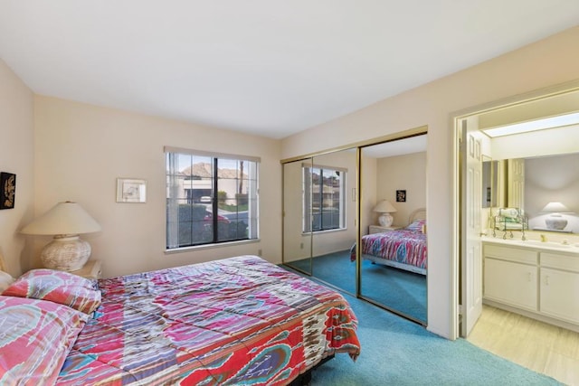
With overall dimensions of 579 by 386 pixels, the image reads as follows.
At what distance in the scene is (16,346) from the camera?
0.96 m

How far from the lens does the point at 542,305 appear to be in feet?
8.22

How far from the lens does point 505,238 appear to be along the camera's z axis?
2.99 meters

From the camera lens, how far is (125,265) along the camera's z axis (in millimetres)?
3131

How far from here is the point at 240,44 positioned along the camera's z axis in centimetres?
178

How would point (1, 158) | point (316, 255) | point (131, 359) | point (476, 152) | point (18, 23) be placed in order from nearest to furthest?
point (131, 359) → point (18, 23) → point (1, 158) → point (476, 152) → point (316, 255)

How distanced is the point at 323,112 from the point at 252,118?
1.03 meters

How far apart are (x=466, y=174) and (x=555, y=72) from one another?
922 millimetres

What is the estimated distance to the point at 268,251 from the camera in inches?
179

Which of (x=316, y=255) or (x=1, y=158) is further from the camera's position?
(x=316, y=255)

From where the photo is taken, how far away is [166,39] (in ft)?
5.61

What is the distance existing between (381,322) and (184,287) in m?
2.09

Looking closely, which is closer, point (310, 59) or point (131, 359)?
point (131, 359)

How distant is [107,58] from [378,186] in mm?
3079

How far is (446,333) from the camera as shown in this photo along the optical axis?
7.39 ft

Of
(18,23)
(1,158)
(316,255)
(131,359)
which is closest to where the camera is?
(131,359)

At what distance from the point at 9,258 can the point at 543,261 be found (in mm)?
5335

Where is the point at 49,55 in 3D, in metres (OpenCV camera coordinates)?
(-1.96, -1.12, 1.91)

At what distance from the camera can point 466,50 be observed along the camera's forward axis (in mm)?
1847

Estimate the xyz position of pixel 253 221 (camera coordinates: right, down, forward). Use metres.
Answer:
(-0.68, 0.55, 4.43)

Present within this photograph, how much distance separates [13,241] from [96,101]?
171 cm

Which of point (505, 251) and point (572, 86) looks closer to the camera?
point (572, 86)

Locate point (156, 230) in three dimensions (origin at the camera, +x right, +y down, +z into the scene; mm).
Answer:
(-1926, 535, 3377)
